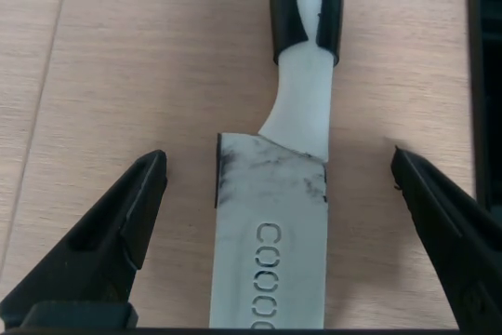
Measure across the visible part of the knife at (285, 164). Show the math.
Physical size ≈ 4.2 cm
Opposite edges: (217, 160), (326, 167)
Size in the image = √((326 - 217)² + (167 - 160)²) = 109 px
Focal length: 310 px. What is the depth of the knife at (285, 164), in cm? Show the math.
Depth = focal length · physical size / size in the image = 310 · 4.2 / 109 = 11.9 cm
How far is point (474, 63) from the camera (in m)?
0.144
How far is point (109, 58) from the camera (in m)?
0.148
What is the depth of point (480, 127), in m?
0.136
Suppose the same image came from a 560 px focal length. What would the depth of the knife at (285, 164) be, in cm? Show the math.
Depth = focal length · physical size / size in the image = 560 · 4.2 / 109 = 21.6 cm
